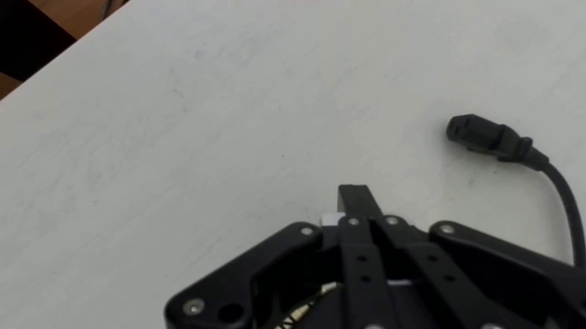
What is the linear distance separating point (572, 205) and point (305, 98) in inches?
6.80

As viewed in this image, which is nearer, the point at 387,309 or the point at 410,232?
the point at 387,309

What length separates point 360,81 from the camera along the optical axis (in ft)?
0.67

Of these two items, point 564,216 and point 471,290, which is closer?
point 471,290

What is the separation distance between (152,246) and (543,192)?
0.24 m

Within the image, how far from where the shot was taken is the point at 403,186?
20.4cm

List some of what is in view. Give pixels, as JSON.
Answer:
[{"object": "black cable plug", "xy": [480, 135]}]

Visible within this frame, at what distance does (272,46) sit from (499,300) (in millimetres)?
169

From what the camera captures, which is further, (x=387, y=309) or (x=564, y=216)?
(x=564, y=216)

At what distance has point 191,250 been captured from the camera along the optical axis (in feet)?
0.63

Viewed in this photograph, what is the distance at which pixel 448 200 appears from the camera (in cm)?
20.6

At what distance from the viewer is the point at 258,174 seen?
19.7cm

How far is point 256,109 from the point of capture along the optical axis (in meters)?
0.20

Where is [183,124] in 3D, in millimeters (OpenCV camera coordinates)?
(-65, -25, 194)

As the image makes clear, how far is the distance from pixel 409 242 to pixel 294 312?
0.149 ft

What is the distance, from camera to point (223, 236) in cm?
19.3

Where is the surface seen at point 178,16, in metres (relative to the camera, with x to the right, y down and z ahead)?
(-0.069, -0.089, 0.197)

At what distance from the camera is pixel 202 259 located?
0.629ft
